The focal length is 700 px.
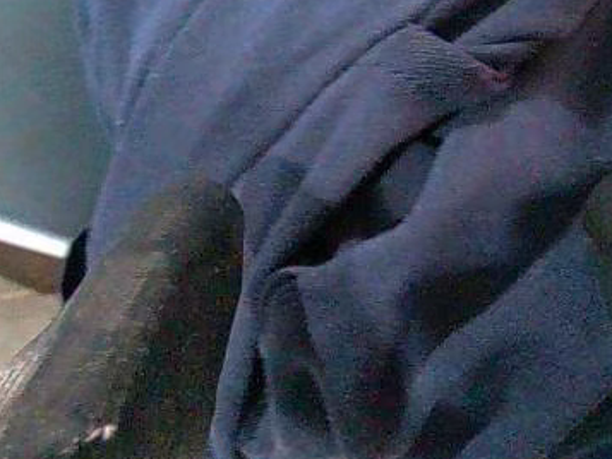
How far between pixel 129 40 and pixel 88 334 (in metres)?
0.116

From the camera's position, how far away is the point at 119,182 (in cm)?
15.1

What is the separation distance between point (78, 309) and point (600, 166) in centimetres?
8.0

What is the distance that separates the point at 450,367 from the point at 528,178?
0.032m

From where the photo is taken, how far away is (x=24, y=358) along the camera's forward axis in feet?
0.220

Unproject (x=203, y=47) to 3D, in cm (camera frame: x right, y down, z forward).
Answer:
(-2.1, -3.7, 14.1)

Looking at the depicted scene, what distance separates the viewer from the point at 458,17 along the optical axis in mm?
111

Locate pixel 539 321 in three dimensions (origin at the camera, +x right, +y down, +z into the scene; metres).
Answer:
(0.035, 0.014, 0.104)

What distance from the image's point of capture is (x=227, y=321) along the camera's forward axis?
98 millimetres

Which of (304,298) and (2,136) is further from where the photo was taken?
(2,136)

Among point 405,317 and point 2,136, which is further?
point 2,136

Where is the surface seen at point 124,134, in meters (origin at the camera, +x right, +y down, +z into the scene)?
(-0.038, -0.020, 0.153)

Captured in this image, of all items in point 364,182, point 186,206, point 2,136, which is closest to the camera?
point 186,206

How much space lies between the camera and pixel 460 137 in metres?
0.111

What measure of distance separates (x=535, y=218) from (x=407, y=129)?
0.025 meters

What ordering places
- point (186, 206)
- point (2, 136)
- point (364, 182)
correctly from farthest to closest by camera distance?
1. point (2, 136)
2. point (364, 182)
3. point (186, 206)

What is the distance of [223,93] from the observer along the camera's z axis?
0.135m

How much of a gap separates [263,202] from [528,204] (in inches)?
1.82

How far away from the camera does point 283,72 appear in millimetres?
128

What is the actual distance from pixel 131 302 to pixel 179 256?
1.0cm

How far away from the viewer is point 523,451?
108mm

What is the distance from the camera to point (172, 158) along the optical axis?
14.2 centimetres

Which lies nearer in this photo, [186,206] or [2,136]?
[186,206]
